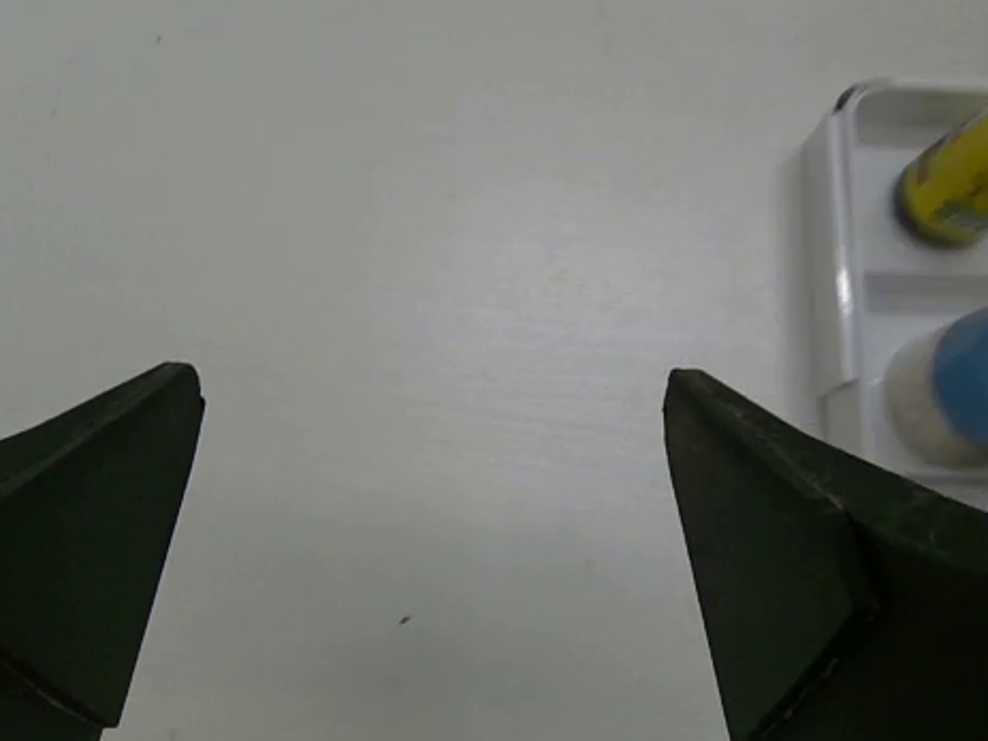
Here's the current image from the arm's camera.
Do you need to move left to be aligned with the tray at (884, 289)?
no
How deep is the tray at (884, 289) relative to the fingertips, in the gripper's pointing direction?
6.3 inches
